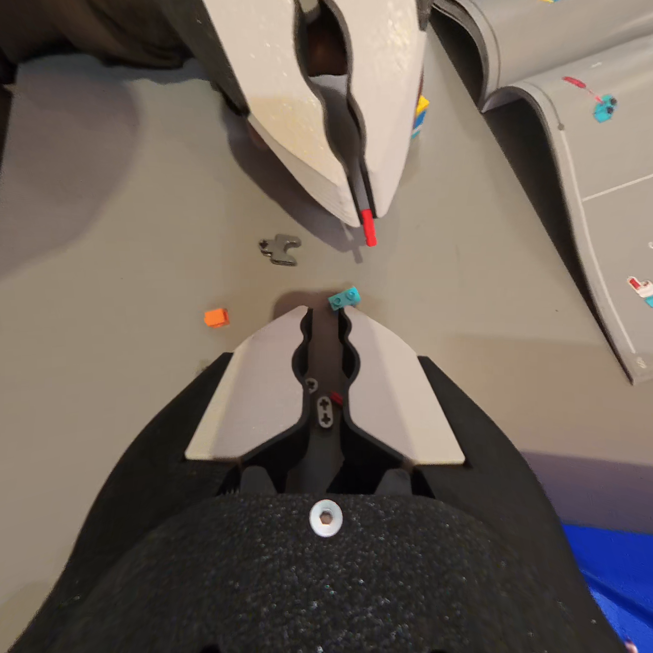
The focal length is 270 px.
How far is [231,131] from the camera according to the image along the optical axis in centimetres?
18.1

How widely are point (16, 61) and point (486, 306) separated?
37.2cm

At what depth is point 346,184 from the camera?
0.341ft

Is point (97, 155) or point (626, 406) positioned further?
point (97, 155)

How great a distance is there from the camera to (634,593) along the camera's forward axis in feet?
0.237

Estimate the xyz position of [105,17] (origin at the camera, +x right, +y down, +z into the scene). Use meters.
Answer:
(-0.140, -0.196, 0.174)

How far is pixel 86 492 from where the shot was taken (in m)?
0.145

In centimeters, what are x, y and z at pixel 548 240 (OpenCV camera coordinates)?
(12.6, -4.9, 15.5)

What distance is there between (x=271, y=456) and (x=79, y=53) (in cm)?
32.1

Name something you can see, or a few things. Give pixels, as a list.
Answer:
- single teal two-stud brick [344,298]

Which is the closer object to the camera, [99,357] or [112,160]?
[99,357]

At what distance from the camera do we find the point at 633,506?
12.9 cm

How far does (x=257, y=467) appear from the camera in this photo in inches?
2.38

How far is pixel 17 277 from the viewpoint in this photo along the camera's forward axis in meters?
0.170

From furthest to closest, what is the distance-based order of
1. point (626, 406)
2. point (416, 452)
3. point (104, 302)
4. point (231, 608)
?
1. point (104, 302)
2. point (626, 406)
3. point (416, 452)
4. point (231, 608)

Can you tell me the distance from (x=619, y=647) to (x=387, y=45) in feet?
0.479

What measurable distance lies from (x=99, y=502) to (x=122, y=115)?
0.797 feet

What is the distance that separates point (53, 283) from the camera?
16.8cm
